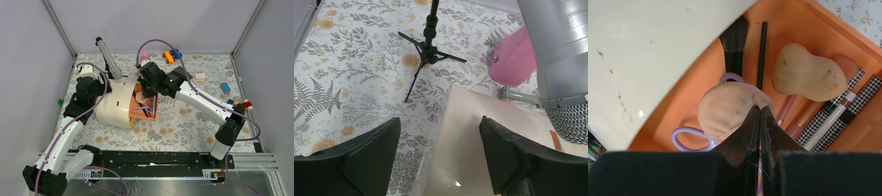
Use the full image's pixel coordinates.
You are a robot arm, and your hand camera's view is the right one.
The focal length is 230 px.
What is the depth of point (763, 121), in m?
0.11
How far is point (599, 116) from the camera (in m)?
0.14
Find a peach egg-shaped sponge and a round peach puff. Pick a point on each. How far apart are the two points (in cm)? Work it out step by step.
Peach egg-shaped sponge: at (808, 72), depth ≈ 15.7 cm
Round peach puff: at (726, 107), depth ≈ 14.4 cm
Gap across the image ≈ 5.9 cm
Depth gap = 15.7 − 14.4 = 1.3 cm
Distance = √(gap across the image² + depth gap²) = √(5.9² + 1.3²) = 6.0 cm
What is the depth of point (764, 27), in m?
0.18
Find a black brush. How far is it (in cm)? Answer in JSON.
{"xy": [734, 48], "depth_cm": 18.4}
